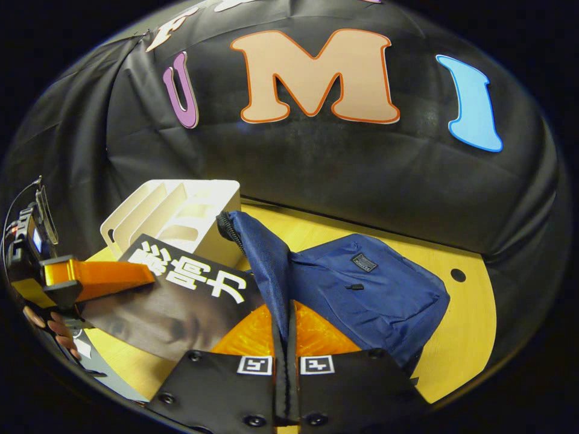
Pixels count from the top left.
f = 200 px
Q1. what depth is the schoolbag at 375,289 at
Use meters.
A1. I'd say 0.291 m.

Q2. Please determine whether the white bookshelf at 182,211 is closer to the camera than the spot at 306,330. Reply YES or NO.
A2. NO.

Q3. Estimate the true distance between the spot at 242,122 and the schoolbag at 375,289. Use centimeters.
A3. The distance is about 53.0 cm.

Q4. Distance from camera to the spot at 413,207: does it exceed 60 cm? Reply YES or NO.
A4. NO.

